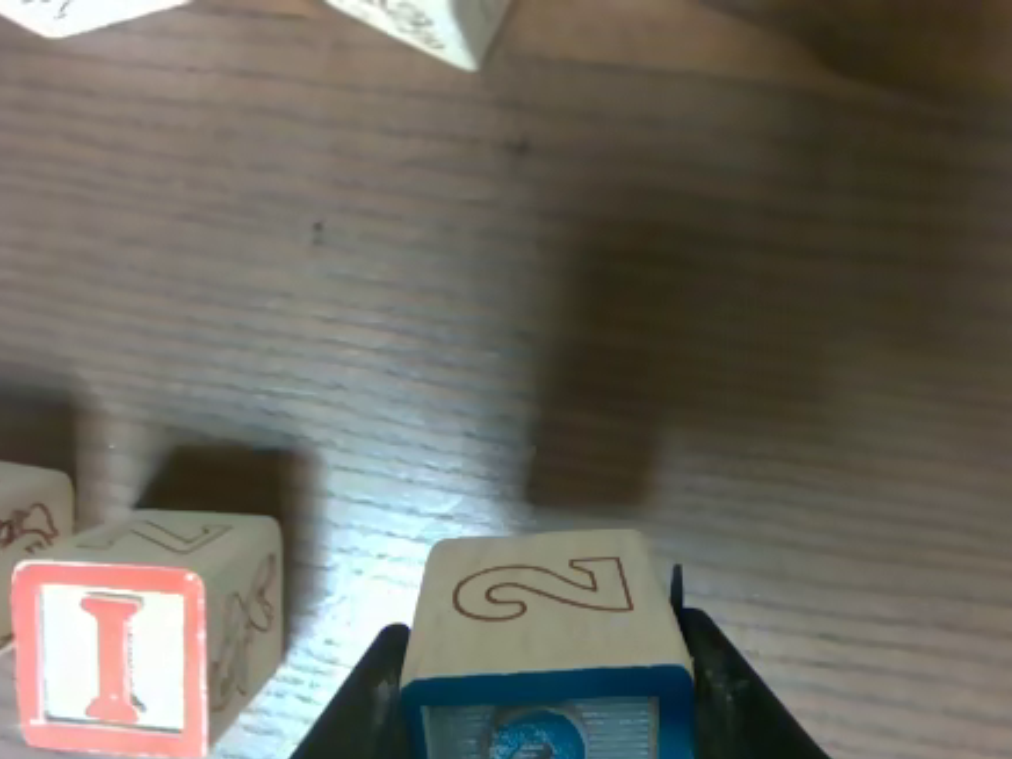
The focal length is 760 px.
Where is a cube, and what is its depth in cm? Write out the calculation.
Location: (548, 685)
Edges: (402, 683), (692, 683)
Apparent size = 692 - 402 = 290 px
Physical size ~ 2.9 cm
Depth = focal length * physical size / apparent size = 760 * 2.9 / 290 = 7.6 cm
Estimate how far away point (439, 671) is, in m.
0.076
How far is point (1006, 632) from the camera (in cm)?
13.3
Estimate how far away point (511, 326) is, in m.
0.132
